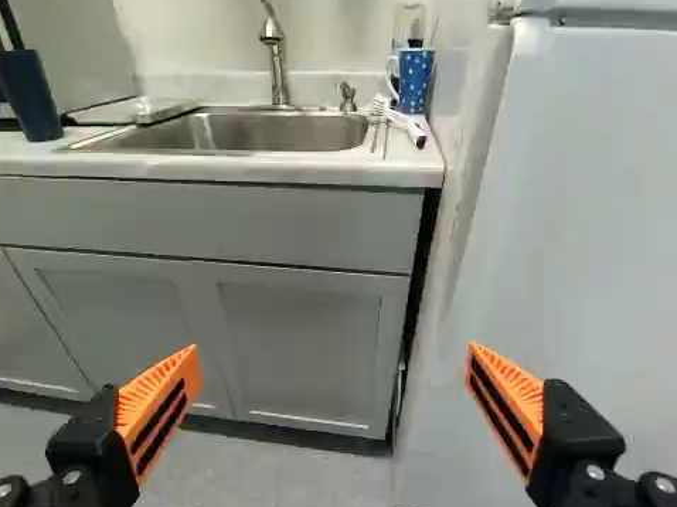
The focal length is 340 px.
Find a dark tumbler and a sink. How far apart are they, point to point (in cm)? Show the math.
Dark tumbler: at (29, 97), depth: about 64.3 cm
Sink: at (241, 132), depth: about 96.0 cm
Offset across the image: about 34.2 cm
Depth offset = 96.0 - 64.3 = 31.7 cm
Straight-line distance = sqrt(offset across the image^2 + depth offset^2) = sqrt(34.2^2 + 31.7^2) = 46.6 cm
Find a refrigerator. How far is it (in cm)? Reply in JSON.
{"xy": [629, 251], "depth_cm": 39.3}
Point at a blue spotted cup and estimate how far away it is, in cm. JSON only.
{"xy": [414, 84], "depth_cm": 82.5}
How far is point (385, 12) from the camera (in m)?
0.890
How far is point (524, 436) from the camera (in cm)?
12.5
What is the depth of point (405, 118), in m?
0.699
